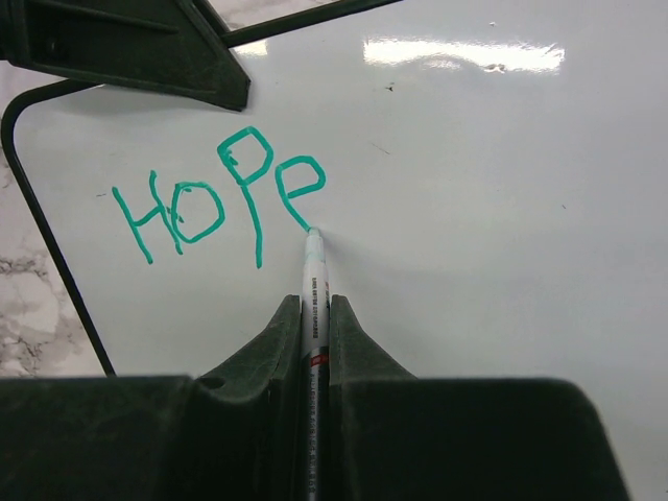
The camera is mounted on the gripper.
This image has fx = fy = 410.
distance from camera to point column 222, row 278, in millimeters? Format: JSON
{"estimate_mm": 198}
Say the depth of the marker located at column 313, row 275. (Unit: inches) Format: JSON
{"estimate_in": 5.8}
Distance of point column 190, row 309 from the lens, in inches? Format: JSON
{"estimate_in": 8.1}
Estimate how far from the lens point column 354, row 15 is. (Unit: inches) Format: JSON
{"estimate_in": 6.2}
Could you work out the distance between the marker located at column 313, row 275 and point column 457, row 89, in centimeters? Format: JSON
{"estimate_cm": 9.3}
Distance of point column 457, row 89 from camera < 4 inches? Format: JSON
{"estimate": false}
